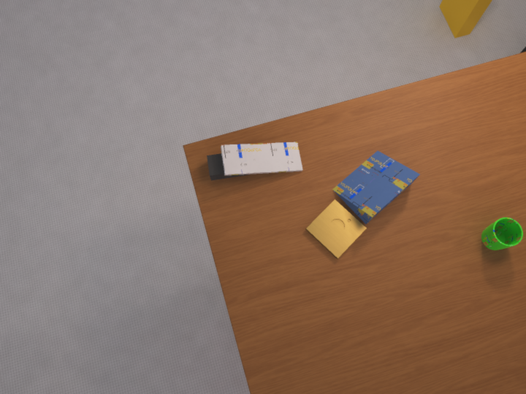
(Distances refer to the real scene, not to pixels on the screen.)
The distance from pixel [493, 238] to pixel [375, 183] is 28 cm.
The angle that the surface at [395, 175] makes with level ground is 30°.
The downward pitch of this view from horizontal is 73°.
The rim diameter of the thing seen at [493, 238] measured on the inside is 6 cm.
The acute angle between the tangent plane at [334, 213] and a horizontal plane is 0°.
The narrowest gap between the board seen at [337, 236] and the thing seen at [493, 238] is 26 cm.
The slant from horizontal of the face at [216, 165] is 0°.
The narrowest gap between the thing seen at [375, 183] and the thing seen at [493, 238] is 19 cm.
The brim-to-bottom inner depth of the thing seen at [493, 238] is 7 cm.
